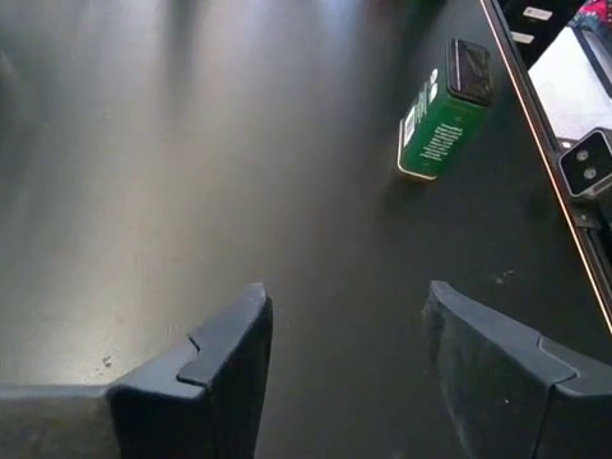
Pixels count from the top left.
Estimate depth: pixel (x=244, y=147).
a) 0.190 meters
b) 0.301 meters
b) 0.301 meters

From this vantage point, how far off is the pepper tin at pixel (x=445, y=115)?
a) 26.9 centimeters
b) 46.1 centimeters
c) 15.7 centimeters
a) 26.9 centimeters

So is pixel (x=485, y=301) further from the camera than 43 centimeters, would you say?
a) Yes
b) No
b) No

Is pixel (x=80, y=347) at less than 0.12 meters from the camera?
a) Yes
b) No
b) No

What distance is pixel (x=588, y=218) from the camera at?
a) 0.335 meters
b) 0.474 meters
a) 0.335 meters

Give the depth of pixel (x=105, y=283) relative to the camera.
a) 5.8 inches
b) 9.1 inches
b) 9.1 inches

